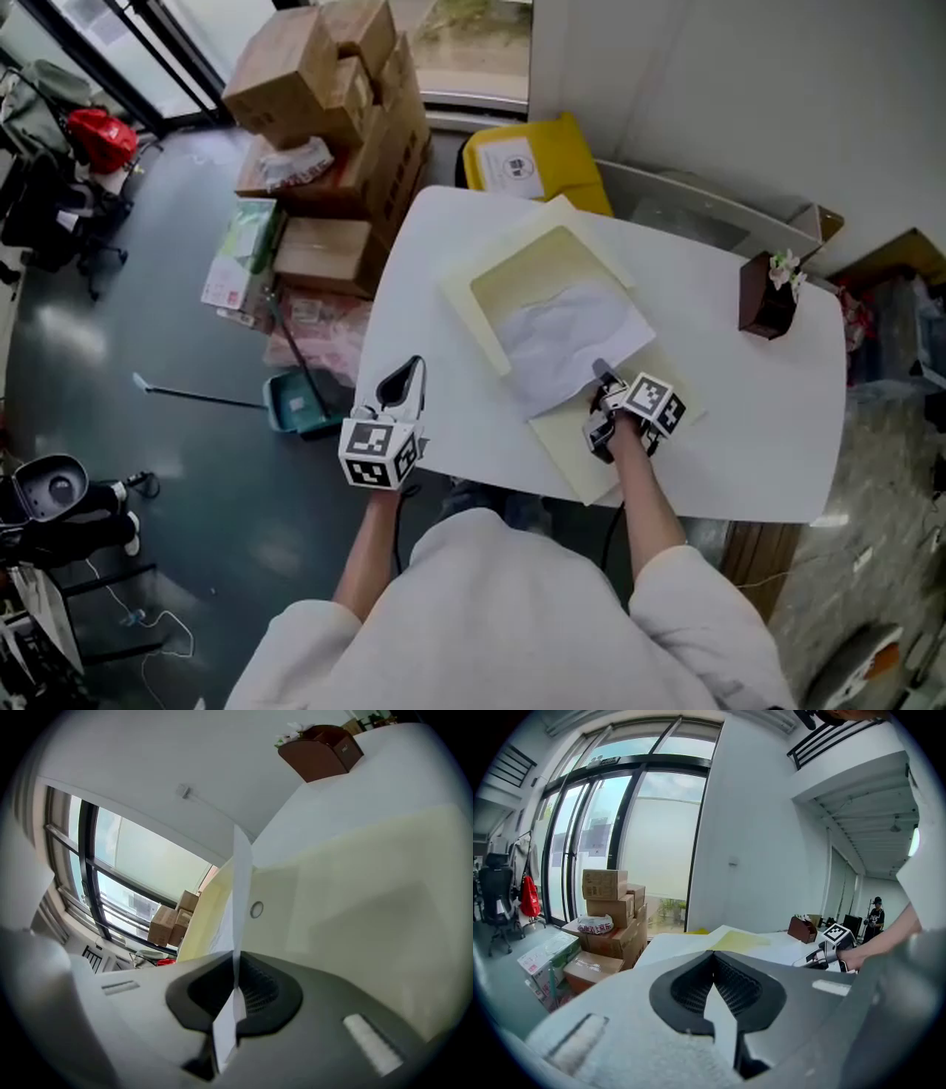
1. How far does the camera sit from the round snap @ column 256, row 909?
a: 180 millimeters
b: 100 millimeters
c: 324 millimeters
a: 180 millimeters
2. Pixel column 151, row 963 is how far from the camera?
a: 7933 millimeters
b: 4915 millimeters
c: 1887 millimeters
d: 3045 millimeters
c: 1887 millimeters
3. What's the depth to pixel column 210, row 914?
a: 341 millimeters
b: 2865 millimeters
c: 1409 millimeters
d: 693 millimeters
a: 341 millimeters
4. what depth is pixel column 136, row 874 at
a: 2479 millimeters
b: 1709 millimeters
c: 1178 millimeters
c: 1178 millimeters
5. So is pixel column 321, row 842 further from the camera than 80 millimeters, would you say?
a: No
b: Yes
b: Yes
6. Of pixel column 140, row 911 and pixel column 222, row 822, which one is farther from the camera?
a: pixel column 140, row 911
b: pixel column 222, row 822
a: pixel column 140, row 911
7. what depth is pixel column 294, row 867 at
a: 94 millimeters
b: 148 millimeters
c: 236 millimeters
b: 148 millimeters
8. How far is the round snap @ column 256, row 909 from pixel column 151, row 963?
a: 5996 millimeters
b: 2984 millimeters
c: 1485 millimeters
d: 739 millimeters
b: 2984 millimeters
